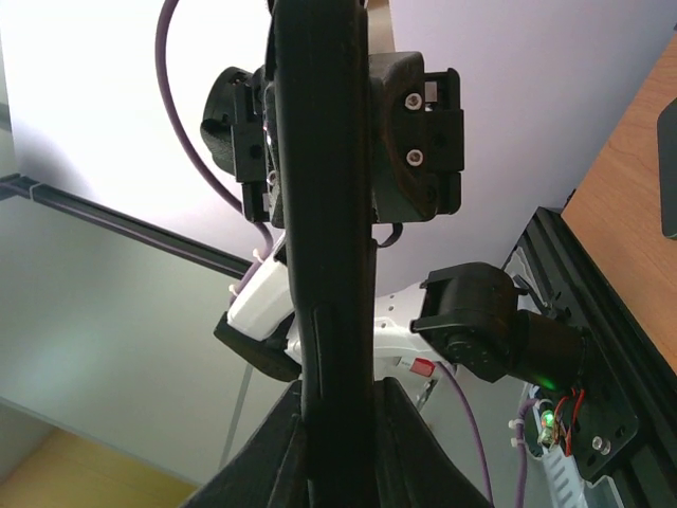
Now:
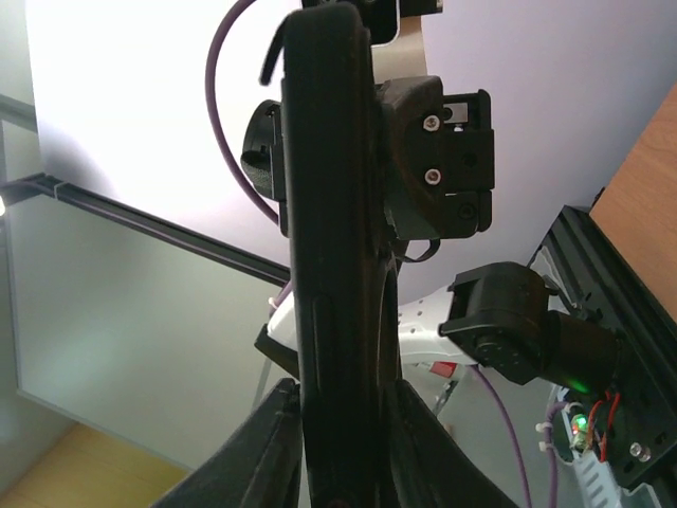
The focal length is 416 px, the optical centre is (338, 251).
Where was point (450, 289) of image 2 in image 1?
[422, 286]
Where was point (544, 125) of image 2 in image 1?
[518, 127]
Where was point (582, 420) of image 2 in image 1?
[550, 416]
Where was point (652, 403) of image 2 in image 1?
[612, 399]
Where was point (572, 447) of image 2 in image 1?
[540, 442]
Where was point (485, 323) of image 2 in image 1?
[457, 322]
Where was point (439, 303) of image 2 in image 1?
[411, 299]
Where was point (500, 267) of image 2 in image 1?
[474, 267]
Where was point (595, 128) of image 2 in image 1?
[566, 131]
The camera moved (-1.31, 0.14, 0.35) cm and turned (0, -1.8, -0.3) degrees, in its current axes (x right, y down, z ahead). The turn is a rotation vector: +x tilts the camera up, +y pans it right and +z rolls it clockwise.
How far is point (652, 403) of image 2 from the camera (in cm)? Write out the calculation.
Same point in image 1: (612, 399)
Lens distortion: small
Corrected for the turn = (612, 399) rotated by (0, 1.8, 0.3) degrees = (630, 404)
Parallax in x = 630 - 652 = -22 px
Pixels from centre = 630 - 338 = 292 px
Depth = (focal length × move right - pixels from centre × move ahead) / parallax = (416 × (-1.31) - 292 × 0.35) / (-22) = (-544.96 - 102.2) / (-22) = -647.16 / (-22) = 29.4 cm
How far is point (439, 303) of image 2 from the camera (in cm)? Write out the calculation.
Same point in image 1: (411, 299)
Lens distortion: small
Corrected for the turn = (411, 299) rotated by (0, 1.8, 0.3) degrees = (424, 300)
Parallax in x = 424 - 439 = -15 px
Pixels from centre = 424 - 338 = 86 px
Depth = (focal length × move right - pixels from centre × move ahead) / parallax = (416 × (-1.31) - 86 × 0.35) / (-15) = (-544.96 - 30.1) / (-15) = -575.06 / (-15) = 38.3 cm
